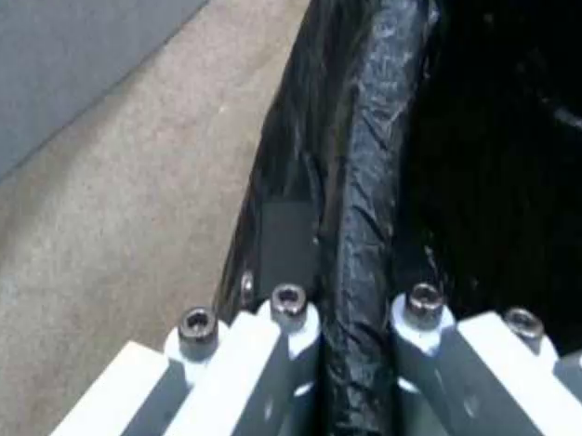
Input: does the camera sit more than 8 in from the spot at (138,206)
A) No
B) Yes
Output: B
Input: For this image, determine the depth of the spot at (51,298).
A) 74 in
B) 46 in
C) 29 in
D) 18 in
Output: D
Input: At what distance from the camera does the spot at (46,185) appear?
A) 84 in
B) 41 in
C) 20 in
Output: C
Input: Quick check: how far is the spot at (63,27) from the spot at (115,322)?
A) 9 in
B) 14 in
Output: A
